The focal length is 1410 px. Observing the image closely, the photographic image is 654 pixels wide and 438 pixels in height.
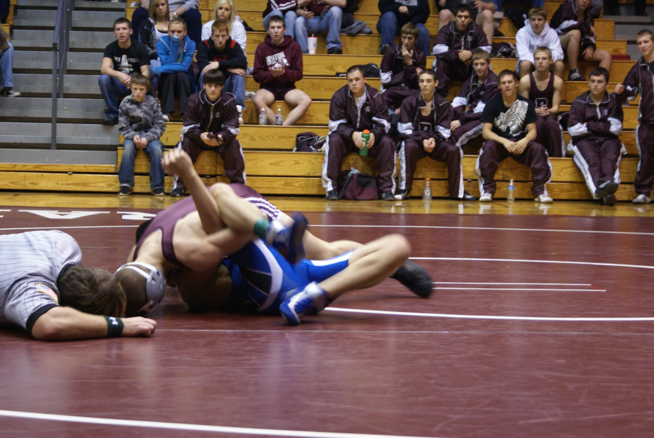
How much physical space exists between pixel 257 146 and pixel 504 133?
112 inches

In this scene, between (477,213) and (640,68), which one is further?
(640,68)

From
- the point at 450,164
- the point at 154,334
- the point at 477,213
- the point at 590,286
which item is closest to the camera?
the point at 154,334

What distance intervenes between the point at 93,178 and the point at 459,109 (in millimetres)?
4268

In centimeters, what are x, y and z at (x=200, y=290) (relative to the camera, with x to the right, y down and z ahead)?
(-51, 29, 568)

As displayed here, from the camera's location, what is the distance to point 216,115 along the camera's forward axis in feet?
49.4

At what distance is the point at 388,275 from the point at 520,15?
1410 cm

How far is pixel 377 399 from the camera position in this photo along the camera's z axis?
370 cm

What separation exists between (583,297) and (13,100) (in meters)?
12.4

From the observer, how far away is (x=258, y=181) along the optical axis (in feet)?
50.9

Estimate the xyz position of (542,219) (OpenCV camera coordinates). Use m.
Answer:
(1.83, 0.00, 11.98)

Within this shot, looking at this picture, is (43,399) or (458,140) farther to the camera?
(458,140)

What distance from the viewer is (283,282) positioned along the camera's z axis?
5.45 meters

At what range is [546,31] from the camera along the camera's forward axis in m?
17.5

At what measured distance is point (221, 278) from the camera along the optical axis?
5.72 metres

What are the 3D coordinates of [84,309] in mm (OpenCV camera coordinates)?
(-828, 310, 4805)

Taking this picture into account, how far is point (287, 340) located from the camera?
15.9ft

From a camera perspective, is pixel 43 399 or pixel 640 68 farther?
pixel 640 68

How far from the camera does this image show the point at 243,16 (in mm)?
19703

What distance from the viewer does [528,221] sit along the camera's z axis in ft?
38.1

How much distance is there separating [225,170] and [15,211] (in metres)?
4.05

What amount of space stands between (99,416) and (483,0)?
15606 mm

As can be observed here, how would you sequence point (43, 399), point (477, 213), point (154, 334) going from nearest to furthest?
point (43, 399)
point (154, 334)
point (477, 213)
